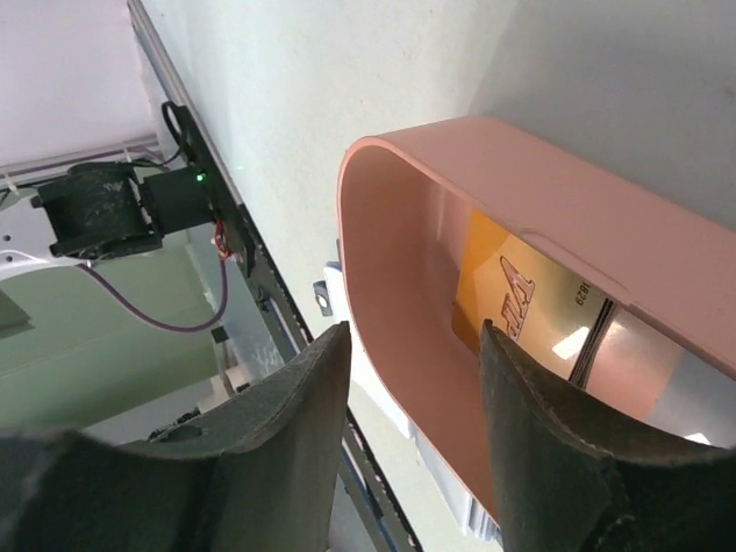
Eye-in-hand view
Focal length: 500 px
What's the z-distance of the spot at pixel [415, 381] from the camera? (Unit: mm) 186 mm
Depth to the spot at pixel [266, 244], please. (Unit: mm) 473 mm
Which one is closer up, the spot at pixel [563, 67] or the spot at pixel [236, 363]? The spot at pixel [563, 67]
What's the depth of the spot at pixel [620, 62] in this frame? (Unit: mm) 110 mm
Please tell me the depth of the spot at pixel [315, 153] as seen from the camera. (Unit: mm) 290 mm
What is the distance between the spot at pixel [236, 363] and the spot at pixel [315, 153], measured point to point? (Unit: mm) 804 mm
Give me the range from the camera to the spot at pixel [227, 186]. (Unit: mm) 511 mm
